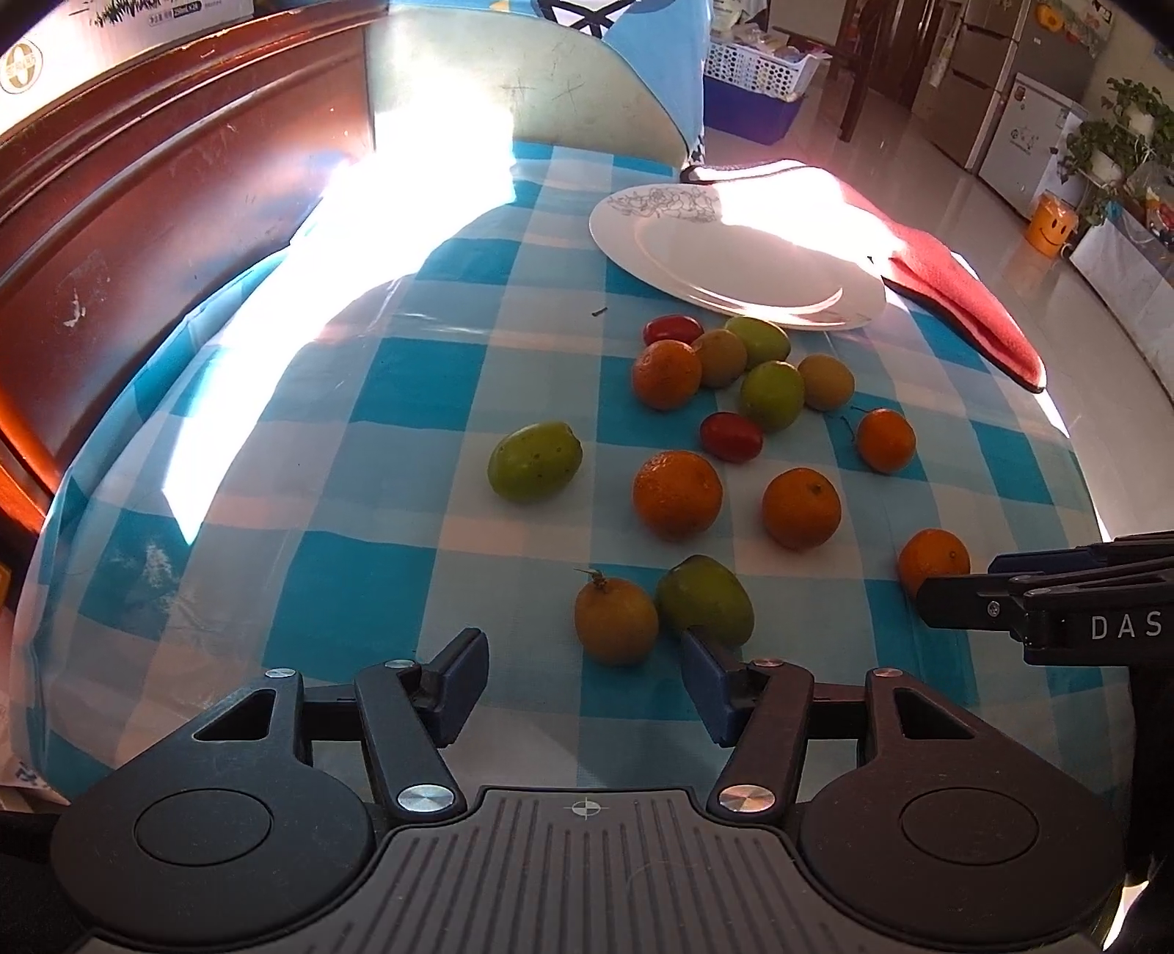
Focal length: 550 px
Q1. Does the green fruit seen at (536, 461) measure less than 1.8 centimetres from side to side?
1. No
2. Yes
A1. 1. No

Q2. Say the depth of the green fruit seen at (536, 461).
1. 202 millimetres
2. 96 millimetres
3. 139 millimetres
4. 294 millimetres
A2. 1. 202 millimetres

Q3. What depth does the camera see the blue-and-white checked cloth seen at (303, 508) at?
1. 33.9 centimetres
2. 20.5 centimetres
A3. 2. 20.5 centimetres

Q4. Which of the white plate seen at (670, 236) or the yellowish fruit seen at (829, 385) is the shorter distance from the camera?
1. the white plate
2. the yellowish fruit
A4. 2. the yellowish fruit

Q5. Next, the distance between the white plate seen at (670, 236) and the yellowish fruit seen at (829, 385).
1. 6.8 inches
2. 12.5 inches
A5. 1. 6.8 inches

